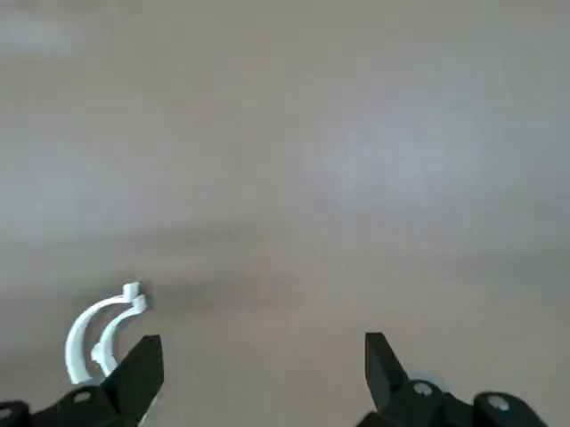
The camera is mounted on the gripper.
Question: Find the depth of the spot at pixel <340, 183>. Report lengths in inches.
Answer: It's about 18.6 in away.

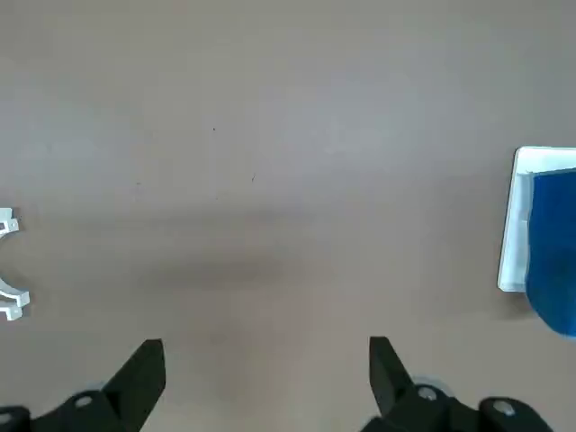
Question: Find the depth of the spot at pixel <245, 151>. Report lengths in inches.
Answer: It's about 22.4 in away.

